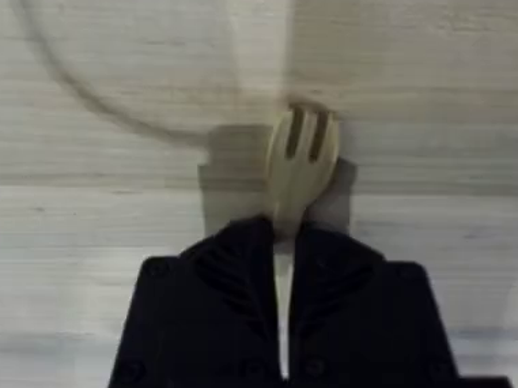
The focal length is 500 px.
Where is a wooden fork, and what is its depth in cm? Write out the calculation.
Location: (305, 136)
Edge pixels: (266, 168), (330, 176)
Span in the image = √((330 - 266)² + (176 - 168)²) = 64 px
Actual span ≈ 2.4 cm
Depth = focal length × actual span / span in the image = 500 × 2.4 / 64 = 18.8 cm
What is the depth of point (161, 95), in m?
0.174
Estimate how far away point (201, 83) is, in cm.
17.1
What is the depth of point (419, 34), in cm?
15.9
